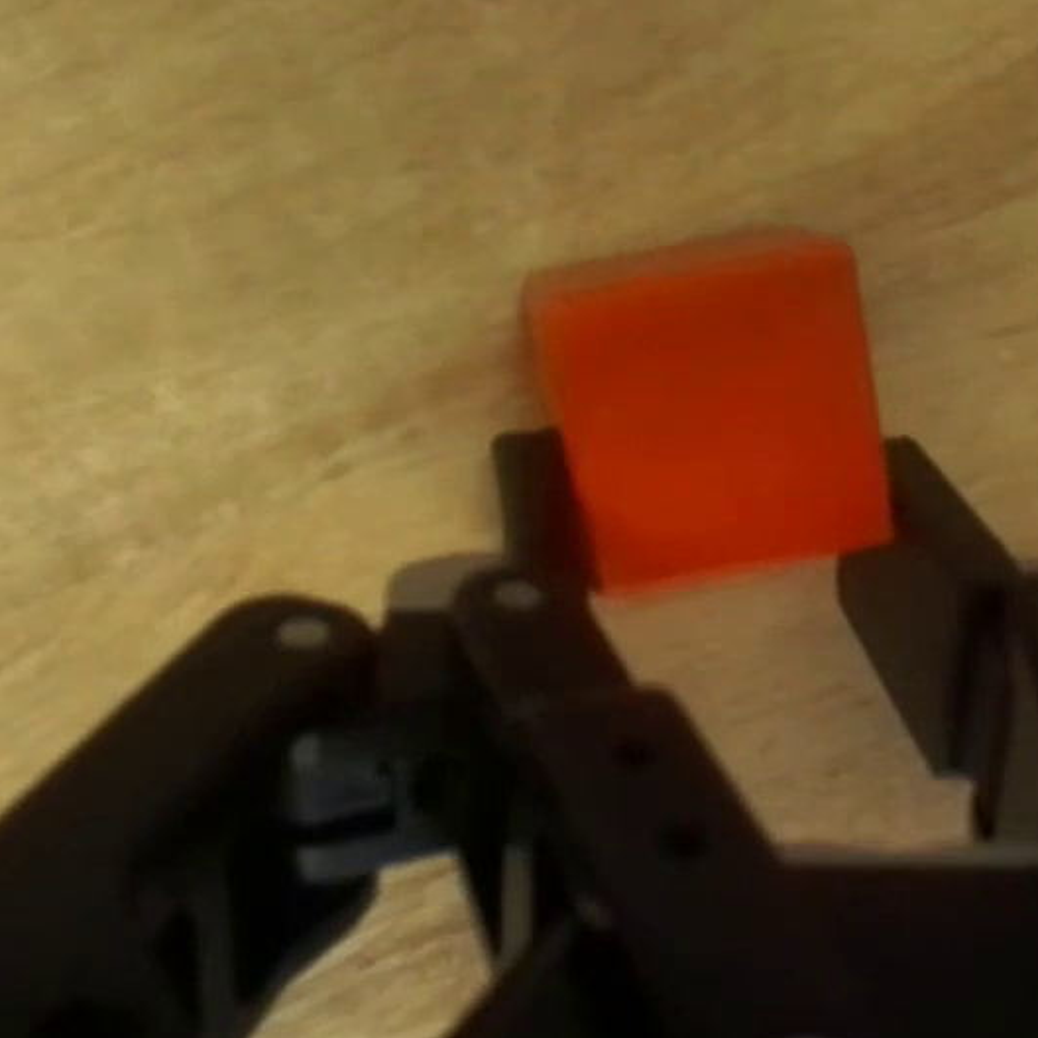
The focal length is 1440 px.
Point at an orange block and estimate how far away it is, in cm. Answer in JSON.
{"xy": [704, 372], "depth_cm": 14.7}
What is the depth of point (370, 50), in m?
0.170
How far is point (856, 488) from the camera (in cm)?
14.9
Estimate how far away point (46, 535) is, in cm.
17.6
